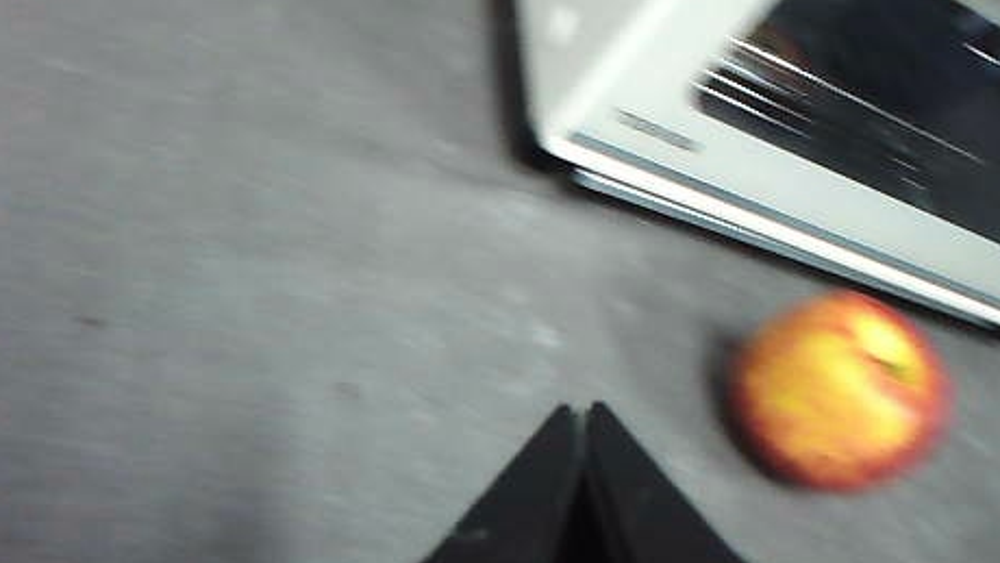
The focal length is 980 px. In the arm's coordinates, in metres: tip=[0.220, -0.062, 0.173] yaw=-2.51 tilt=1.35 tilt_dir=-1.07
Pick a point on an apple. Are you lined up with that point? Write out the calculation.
Apple: at (840, 388)
Spot straight below the gripper: below the image
Gap right in the image ~ 0.161 m
Gap up in the image ~ 0.163 m
Image right, in the arm's axes = (cos(yaw), sin(yaw)) = (cos(-2.51), sin(-2.51)) = (-0.807, -0.590)
Image up, in the arm's axes = (-sin(yaw), cos(yaw)) = (0.590, -0.807)
Move = gap right * image right + gap up * image up = 0.161 * (-0.807, -0.590) + 0.163 * (0.590, -0.807) = (-0.034, -0.227) m
New position = tip + move = (0.220, -0.062) + (-0.034, -0.227) = (0.186, -0.289) m
Length of the move = sqrt((-0.034)**2 + (-0.227)**2) = 0.230 m
Lined up (within 0.02 m)? 0.230 >= 0.02, so no
